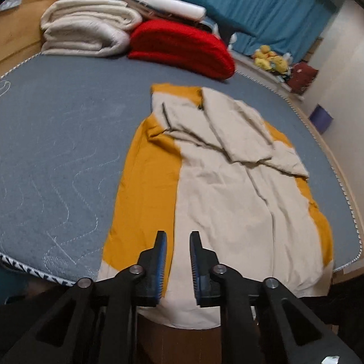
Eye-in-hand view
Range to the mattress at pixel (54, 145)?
About 0.331 m

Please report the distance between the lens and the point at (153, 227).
About 0.287 m

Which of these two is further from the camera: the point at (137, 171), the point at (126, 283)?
The point at (137, 171)

